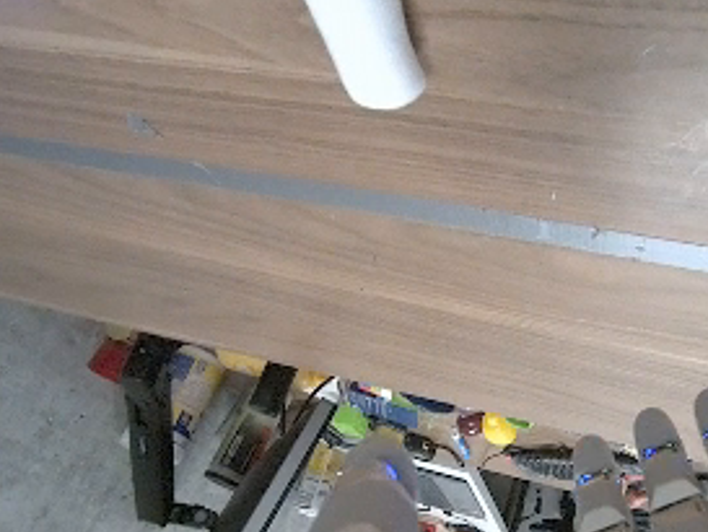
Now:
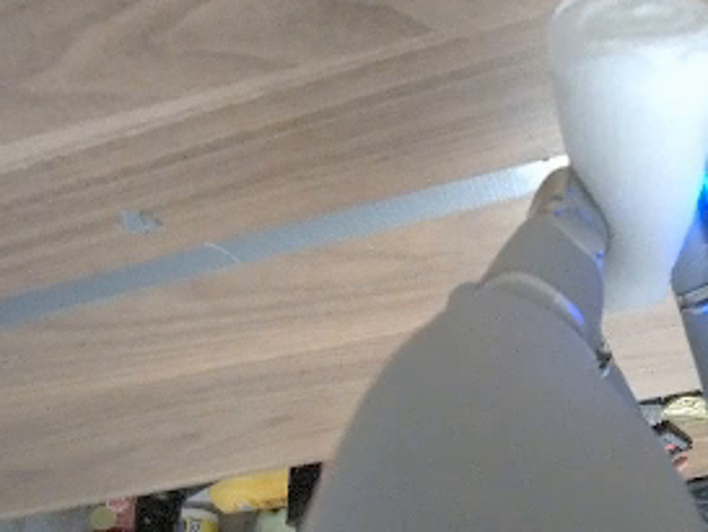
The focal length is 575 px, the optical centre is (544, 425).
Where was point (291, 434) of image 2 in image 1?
[261, 333]
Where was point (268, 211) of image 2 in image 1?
[247, 158]
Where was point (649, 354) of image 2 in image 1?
[581, 398]
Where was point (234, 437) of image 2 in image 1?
[214, 317]
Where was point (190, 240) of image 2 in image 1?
[182, 154]
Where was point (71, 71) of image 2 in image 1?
[92, 0]
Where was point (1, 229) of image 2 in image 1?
[31, 89]
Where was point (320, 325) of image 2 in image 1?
[288, 260]
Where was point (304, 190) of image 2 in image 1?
[277, 154]
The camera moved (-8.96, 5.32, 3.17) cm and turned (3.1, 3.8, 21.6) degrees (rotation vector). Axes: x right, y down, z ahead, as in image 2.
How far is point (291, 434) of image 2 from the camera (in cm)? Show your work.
Same point in image 1: (261, 333)
Lens distortion: small, but non-square pixels can throw off triangulation
Depth by eye ≈ 49.9 cm
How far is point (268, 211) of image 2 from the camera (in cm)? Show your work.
Same point in image 1: (247, 158)
Lens distortion: small, but non-square pixels can throw off triangulation
Depth by eye ≈ 29.3 cm
